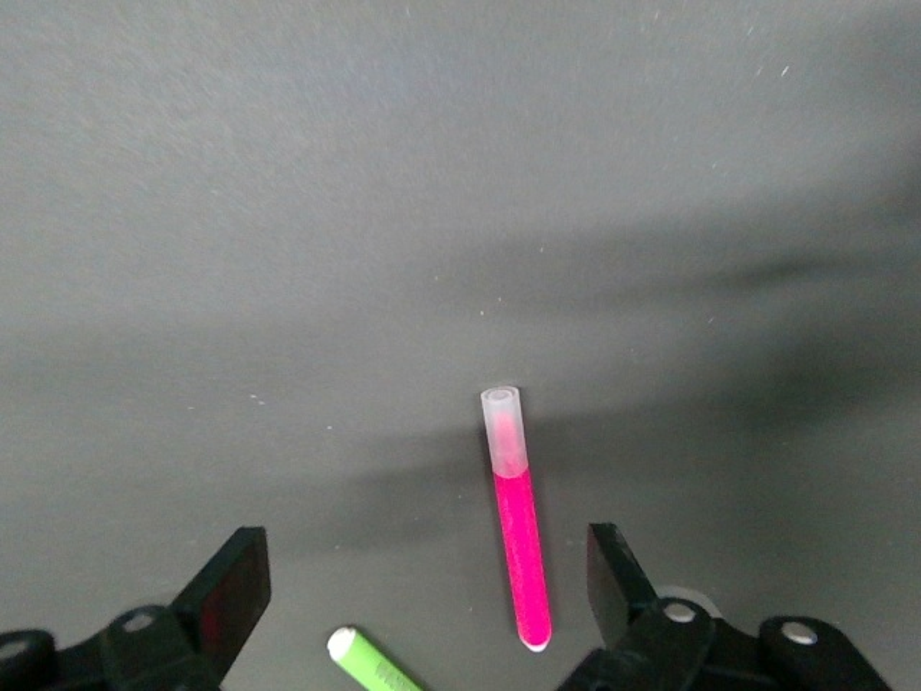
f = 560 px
Operator: Am I to the right of the pink marker, meaning I should slide left?
Robot: No.
Operator: would 10 centimetres of forward travel leave the gripper short of the pink marker
Robot: No.
